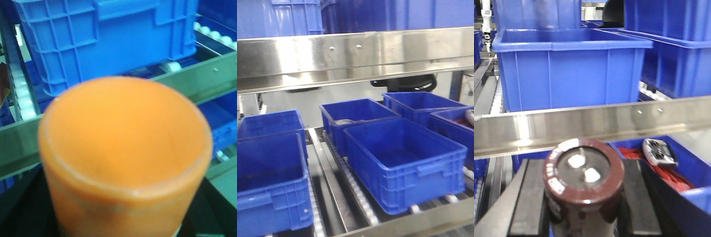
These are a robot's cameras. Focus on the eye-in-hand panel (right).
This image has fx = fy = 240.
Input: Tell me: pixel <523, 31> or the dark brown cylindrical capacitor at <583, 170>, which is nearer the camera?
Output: dark brown cylindrical capacitor at <583, 170>
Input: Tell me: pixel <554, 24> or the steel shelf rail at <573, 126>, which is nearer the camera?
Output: steel shelf rail at <573, 126>
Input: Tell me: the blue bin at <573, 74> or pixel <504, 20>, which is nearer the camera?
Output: blue bin at <573, 74>
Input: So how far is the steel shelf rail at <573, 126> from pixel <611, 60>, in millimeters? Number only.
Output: 184
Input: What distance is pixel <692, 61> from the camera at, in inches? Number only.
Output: 25.3
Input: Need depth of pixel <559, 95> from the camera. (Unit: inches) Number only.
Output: 21.0
